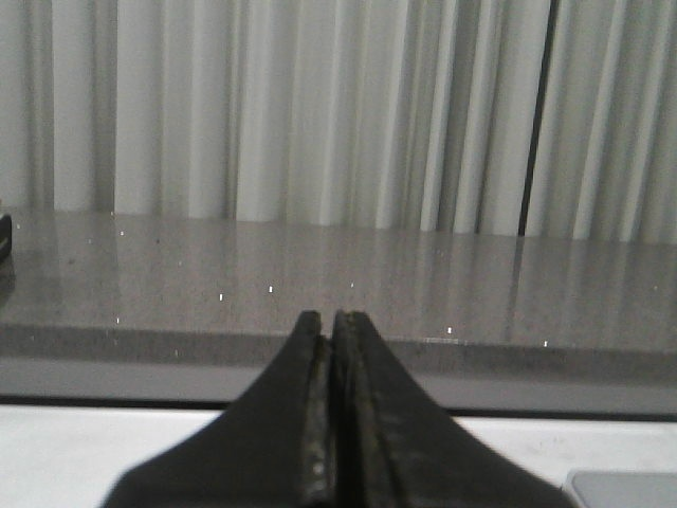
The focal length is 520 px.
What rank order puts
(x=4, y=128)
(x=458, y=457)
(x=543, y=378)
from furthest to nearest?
(x=4, y=128) → (x=543, y=378) → (x=458, y=457)

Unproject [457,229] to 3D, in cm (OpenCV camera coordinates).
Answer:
(28.5, -0.3, 125.0)

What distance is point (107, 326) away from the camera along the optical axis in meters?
0.589

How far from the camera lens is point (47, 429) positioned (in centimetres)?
55.4

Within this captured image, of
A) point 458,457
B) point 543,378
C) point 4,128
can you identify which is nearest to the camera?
point 458,457

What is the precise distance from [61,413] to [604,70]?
3.999 feet

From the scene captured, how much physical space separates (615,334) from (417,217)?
63.9cm

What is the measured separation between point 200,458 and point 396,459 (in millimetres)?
23

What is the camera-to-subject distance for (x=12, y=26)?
1.103 metres

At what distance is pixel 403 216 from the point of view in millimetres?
1259

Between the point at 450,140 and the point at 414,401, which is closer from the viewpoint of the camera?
the point at 414,401

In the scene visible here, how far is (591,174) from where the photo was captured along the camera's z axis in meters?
1.223

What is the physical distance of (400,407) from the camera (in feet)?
0.253

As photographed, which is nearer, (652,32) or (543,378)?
(543,378)

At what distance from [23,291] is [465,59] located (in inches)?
38.74

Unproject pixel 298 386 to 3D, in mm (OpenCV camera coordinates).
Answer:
(-6, 25, 83)

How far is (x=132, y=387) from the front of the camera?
0.608 metres

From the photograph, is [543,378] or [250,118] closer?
[543,378]

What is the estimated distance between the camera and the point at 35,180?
1.184 metres

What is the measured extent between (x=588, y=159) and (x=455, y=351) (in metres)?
0.818

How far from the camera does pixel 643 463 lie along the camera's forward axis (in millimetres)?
556

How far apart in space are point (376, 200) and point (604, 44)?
614 millimetres

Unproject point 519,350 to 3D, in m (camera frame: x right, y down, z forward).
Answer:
(0.211, 0.140, 0.608)
